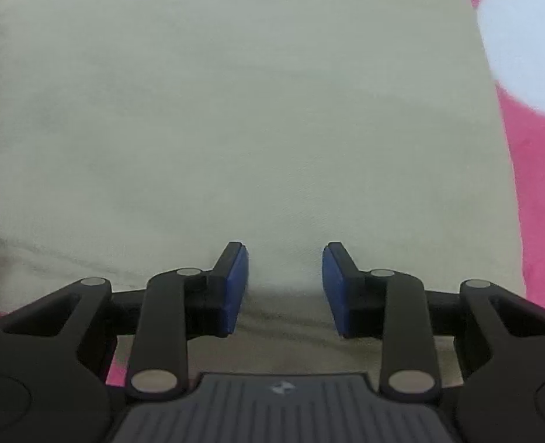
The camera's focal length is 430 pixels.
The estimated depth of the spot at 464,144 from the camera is 166 mm.
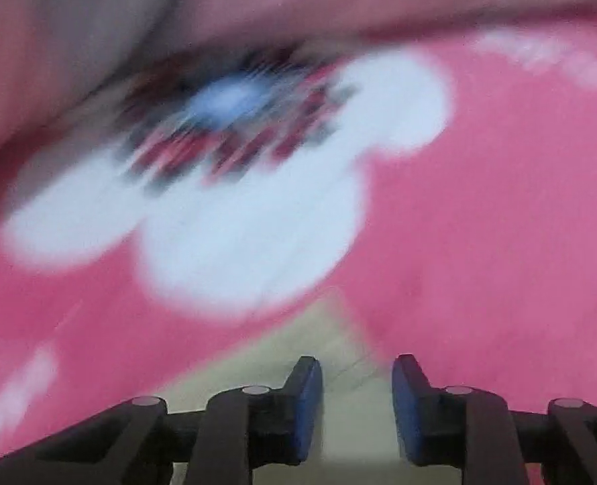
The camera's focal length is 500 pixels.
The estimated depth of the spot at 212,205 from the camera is 193 mm.
